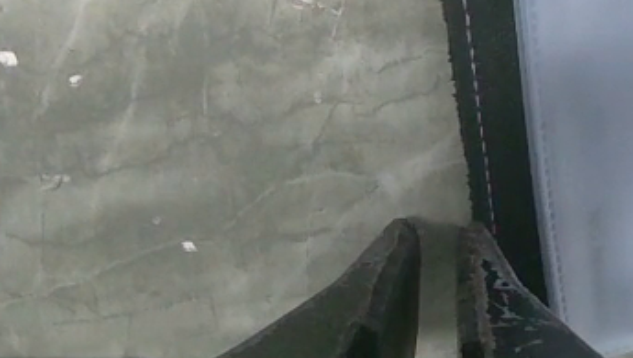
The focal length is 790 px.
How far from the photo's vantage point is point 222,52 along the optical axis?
0.141 metres

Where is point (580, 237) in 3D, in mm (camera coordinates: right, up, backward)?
(48, -11, -139)

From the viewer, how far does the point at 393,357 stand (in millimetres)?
112

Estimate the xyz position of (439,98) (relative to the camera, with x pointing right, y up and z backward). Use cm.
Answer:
(2.2, 1.5, -14.2)

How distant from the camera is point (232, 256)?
15.6 cm

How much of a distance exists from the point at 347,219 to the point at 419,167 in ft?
0.055

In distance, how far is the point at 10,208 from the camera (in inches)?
6.08

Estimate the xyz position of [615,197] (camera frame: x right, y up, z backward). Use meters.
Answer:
(0.053, -0.003, -0.135)

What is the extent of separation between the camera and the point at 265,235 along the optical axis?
154 mm

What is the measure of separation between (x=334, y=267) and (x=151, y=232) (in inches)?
1.35

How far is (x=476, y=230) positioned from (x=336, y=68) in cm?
3.7

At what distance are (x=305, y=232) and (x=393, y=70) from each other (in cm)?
3.5

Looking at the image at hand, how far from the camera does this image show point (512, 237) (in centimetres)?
14.4

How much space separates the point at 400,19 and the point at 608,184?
0.047 m

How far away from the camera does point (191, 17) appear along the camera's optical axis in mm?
139

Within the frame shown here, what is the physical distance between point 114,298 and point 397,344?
6.7cm

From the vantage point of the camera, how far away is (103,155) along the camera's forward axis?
15.0 cm

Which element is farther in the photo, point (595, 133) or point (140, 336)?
point (140, 336)

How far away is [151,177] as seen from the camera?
0.151m
